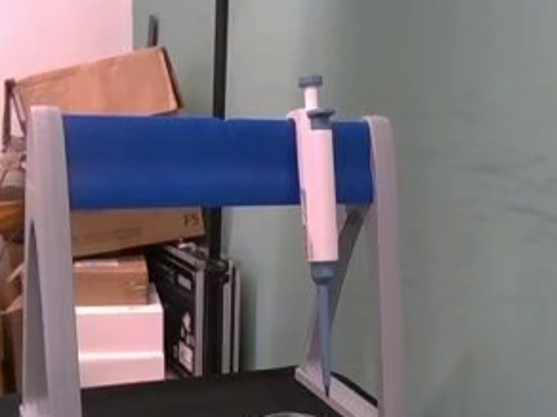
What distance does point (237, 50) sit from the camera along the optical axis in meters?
1.746

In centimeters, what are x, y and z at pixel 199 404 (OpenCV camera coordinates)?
(-7.6, 18.9, 70.3)

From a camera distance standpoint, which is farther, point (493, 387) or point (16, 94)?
point (16, 94)

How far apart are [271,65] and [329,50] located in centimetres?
24.2

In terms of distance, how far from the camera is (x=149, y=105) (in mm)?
1742

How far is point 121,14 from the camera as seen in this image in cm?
256.3

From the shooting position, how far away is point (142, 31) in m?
2.472

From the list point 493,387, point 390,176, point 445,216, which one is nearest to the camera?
point 390,176

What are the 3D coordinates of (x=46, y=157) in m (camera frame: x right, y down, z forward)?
(-0.159, -0.035, 0.512)

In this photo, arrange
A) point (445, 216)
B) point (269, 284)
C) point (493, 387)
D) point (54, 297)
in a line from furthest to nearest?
point (269, 284), point (445, 216), point (493, 387), point (54, 297)

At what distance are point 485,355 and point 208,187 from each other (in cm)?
58.3

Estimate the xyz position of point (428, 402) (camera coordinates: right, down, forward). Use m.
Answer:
(0.227, 0.297, 1.130)

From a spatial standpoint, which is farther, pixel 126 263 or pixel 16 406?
pixel 126 263

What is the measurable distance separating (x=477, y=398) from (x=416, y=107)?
1.410 feet

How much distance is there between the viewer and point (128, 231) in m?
1.827

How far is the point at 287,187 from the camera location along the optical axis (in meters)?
0.613

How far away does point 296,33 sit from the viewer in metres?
1.484

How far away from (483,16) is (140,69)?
0.945m

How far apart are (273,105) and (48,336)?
1.124 m

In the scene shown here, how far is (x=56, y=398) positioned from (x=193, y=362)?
119.9cm

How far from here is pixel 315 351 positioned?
715 millimetres

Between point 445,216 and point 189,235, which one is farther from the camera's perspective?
point 189,235

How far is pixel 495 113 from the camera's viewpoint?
3.238 ft
